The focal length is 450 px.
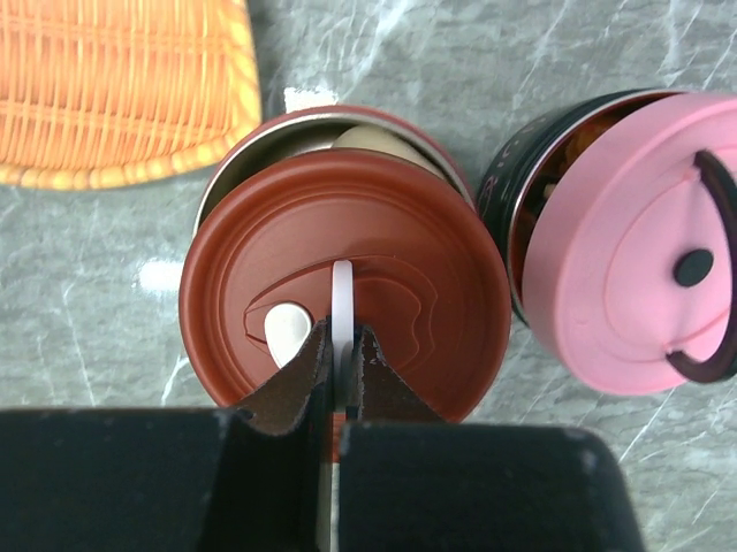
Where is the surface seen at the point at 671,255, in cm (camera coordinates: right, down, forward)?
(11.5, -0.9, 16.9)

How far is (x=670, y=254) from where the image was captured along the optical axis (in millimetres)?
168

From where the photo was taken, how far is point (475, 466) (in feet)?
0.105

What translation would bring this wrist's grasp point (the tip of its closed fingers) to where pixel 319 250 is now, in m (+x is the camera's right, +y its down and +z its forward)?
(-0.010, -0.027, -0.002)

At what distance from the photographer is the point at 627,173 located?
145 millimetres

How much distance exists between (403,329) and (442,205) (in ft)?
0.143

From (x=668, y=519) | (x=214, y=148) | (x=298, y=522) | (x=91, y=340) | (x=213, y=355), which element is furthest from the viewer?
(x=668, y=519)

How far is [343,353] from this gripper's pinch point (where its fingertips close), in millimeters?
35

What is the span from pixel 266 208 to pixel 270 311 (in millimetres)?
33

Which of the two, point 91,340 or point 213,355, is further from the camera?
point 91,340

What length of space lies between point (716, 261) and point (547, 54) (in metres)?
0.126

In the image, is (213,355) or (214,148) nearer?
(213,355)

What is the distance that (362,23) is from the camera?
0.717 feet

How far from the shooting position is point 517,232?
18.5 centimetres

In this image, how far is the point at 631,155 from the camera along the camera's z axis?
0.144 metres

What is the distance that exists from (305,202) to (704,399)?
0.292 meters

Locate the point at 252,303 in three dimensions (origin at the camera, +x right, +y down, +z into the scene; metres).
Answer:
(-0.038, 0.008, 0.150)

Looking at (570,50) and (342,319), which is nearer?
(342,319)

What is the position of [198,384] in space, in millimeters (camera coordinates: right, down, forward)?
(-102, 64, 273)

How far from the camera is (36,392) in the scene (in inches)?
10.72

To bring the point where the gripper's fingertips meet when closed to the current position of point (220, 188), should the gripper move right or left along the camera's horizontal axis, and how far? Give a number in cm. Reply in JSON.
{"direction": "left", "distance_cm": 4.7}

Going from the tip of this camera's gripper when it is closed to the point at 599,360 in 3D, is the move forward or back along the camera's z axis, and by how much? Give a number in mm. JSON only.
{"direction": "forward", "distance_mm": 30}

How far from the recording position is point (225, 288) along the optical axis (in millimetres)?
150

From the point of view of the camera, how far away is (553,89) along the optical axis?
0.229 meters

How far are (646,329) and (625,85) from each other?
131 mm

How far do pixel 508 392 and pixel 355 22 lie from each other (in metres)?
0.226

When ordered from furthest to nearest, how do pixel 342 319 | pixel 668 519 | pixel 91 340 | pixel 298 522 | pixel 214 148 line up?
1. pixel 668 519
2. pixel 91 340
3. pixel 214 148
4. pixel 342 319
5. pixel 298 522
